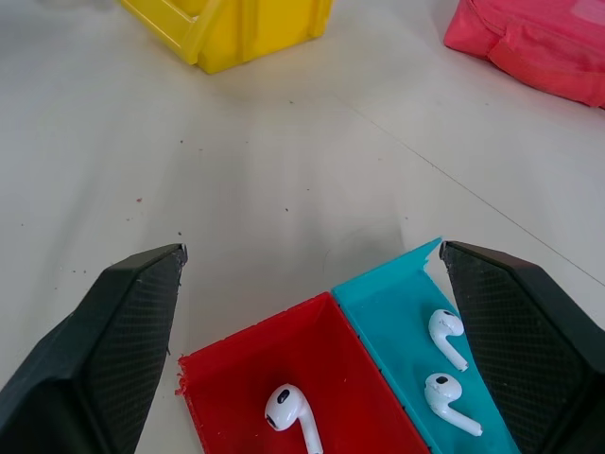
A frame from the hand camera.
The estimated depth of the surface at <586, 41> from the camera is 378 mm.
Given the surface at <204, 79> and the surface at <483, 361>, the farther one from the lens is the surface at <204, 79>.
In this image, the depth of the surface at <341, 270> is roughly 231 mm.
Checking the surface at <365, 182> against the surface at <42, 238>, the farther from the camera turns out to be the surface at <365, 182>.
In this image, the depth of the surface at <302, 323> is roughly 194 mm.
distance from the surface at <42, 238> to the surface at <586, 41> is roughly 505 mm
